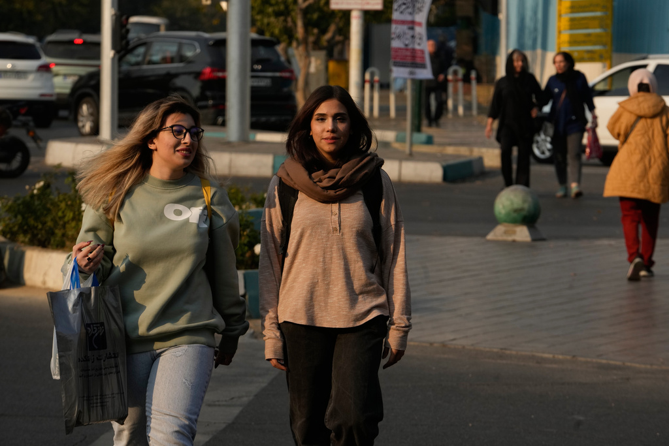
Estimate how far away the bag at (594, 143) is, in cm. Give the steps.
Opposite edges: (592, 126), (592, 158)
Physical size ≈ 36.0 cm
Apparent size = 158 − 126 = 32 px
Focal length ≈ 3710 px
Depth = focal length × physical size / apparent size = 3710 × 36.0 / 32 = 4173.8 cm
